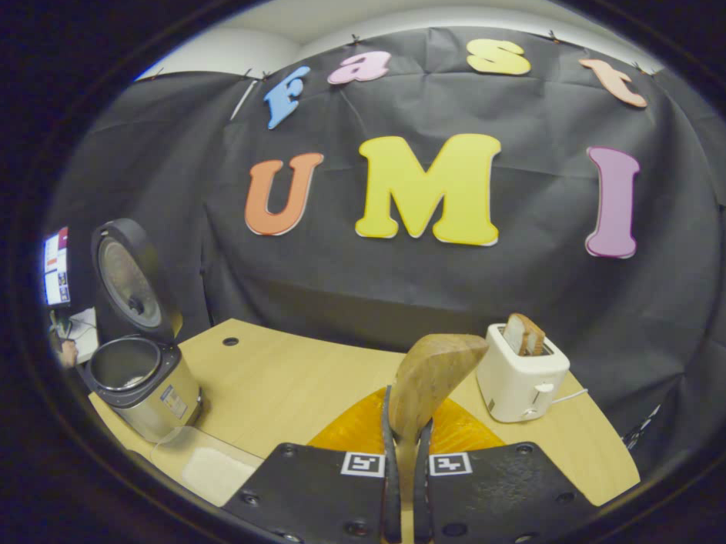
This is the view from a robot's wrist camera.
Q: What's the z-distance of the spot at x=547, y=242 from the camera? Use meters.
A: 0.449 meters
Q: Estimate the camera's range to the spot at x=297, y=258. Use meters.
A: 0.748 meters
Q: I want to know how far the spot at x=577, y=150 is from the camera. Use meters.
A: 0.371 meters
